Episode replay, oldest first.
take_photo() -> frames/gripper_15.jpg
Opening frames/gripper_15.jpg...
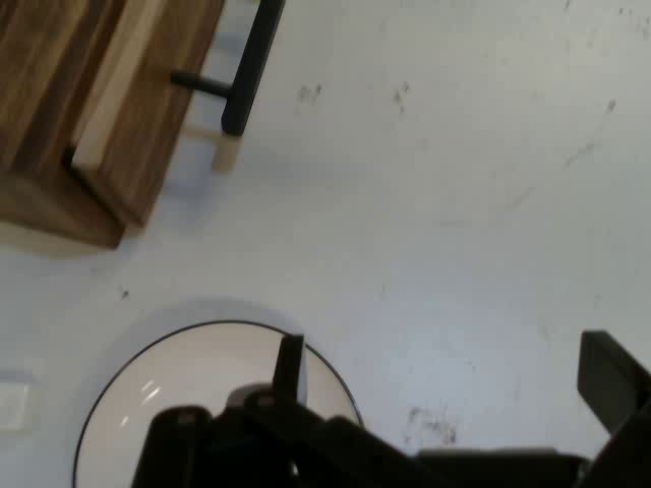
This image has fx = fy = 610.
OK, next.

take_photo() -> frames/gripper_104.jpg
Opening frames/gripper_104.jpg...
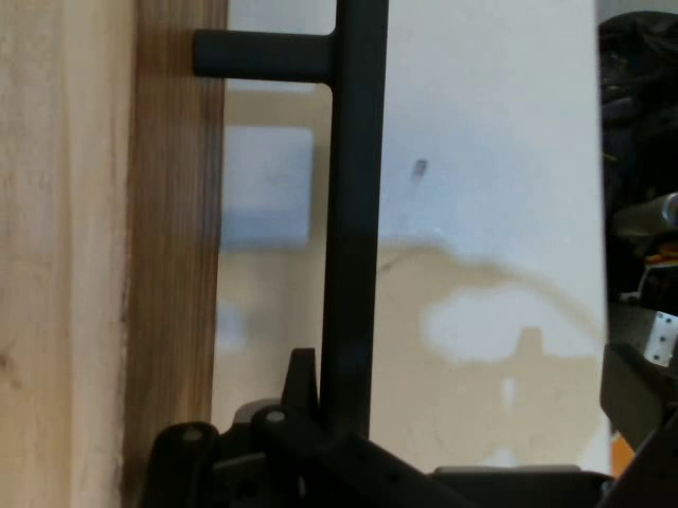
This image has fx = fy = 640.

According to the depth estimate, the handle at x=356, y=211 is 159 millimeters from the camera.
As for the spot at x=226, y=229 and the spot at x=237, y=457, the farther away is the spot at x=226, y=229.
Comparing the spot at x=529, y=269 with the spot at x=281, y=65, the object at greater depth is the spot at x=529, y=269.
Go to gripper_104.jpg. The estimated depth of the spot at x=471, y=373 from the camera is 255 millimeters.
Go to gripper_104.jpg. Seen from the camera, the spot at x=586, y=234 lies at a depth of 253 millimeters.
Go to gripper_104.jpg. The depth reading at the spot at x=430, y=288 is 254 millimeters.
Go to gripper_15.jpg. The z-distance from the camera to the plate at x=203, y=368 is 428 millimeters.
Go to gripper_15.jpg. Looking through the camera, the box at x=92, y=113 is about 353 millimeters away.
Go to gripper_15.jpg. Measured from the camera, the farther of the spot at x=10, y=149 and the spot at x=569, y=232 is the spot at x=569, y=232.
